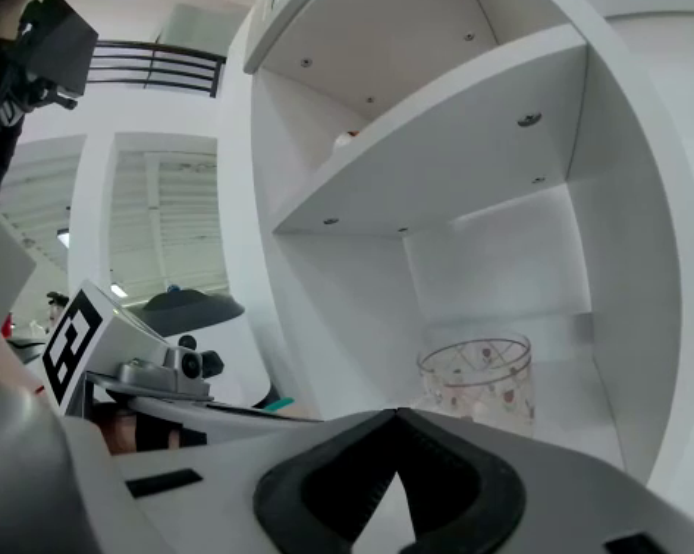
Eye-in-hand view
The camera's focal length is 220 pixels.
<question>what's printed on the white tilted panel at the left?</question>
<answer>It has a black and white square marker pattern, like a fiducial tag.</answer>
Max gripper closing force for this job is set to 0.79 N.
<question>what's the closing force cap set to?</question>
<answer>0.79 N</answer>
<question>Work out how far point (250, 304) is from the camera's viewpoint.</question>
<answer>Looks like 1134 mm.</answer>
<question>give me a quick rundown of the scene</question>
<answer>A black-tipped gripper is in front of a white shelving unit, with a clear patterned glass or cup in the lower compartment. On the left there's a white panel with a black marker, some grey hardware and a dark rounded object. Large windows or openings and a black railing are in the background.</answer>
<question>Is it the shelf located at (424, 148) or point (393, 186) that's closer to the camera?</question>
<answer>It's the shelf located at (424, 148).</answer>
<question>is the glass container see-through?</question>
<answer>yes, it's see-through</answer>
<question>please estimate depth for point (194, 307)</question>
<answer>Roughly 648 mm from the viewpoint.</answer>
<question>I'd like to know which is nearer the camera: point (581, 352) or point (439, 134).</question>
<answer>Point (439, 134) is closest.</answer>
